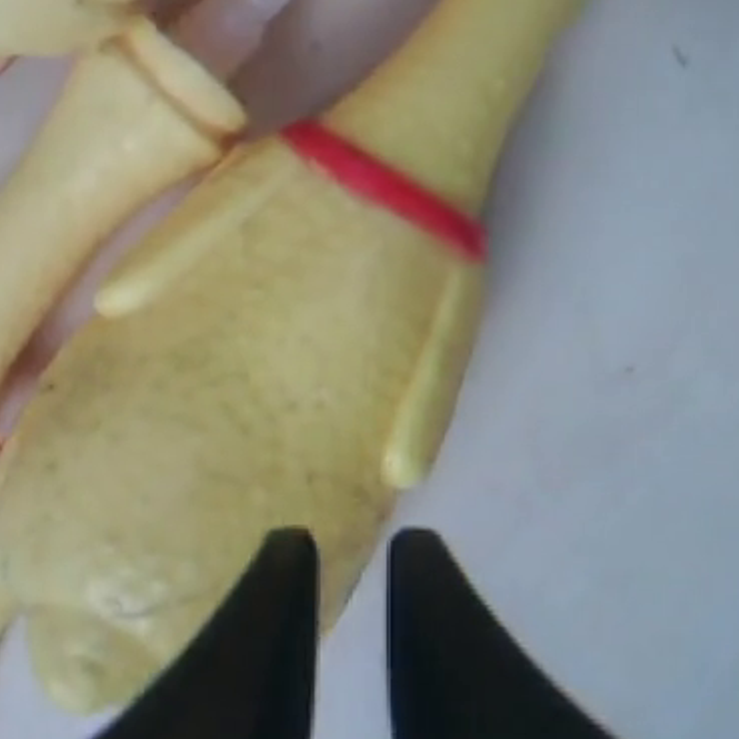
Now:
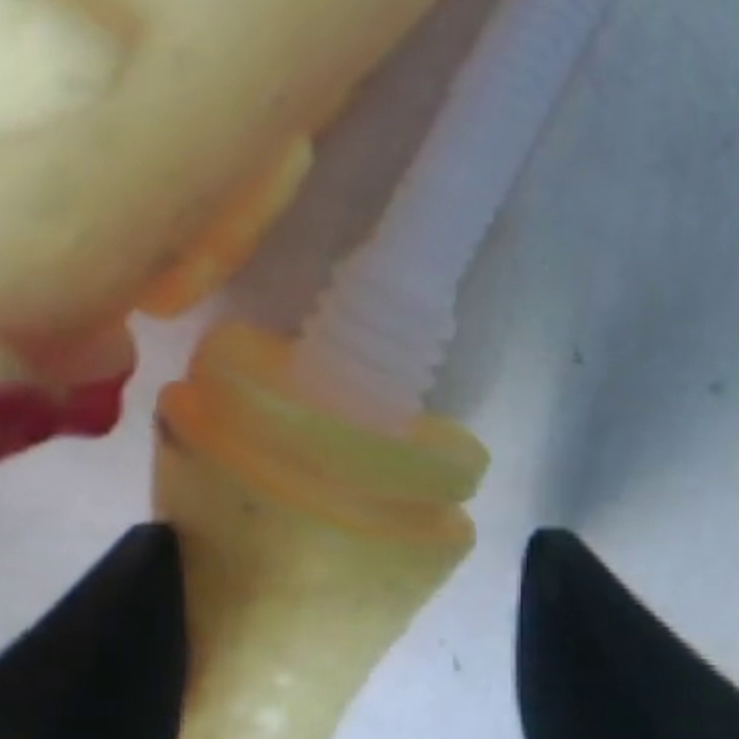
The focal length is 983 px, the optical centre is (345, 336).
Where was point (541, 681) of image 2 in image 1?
on the gripper
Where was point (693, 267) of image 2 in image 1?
[328, 6]
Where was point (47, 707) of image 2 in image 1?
on the gripper
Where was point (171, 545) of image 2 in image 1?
on the gripper
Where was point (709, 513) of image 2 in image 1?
hidden
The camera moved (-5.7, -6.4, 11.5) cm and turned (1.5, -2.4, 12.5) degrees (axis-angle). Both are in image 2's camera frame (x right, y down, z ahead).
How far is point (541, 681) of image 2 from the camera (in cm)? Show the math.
Same point in image 1: it moves with the camera, so can't triangulate
Depth ≈ 10.7 cm
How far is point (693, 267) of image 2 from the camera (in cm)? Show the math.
Same point in image 1: (328, 6)
Lens distortion: small
Without the rotation = (328, 6) rotated by (-1.5, 2.4, -12.5) degrees = (301, 42)
Disparity in x = 301 − 693 = -392 px
Pixels from centre = 301 − 345 = -44 px
Depth = (focal length × move right − pixels from centre × move ahead) ÷ disparity = (983 × (-5.7) − (-44) × 11.5) ÷ (-392) = (-5603.1 − (-506)) ÷ (-392) = -5097.1 ÷ (-392) = 13.0 cm
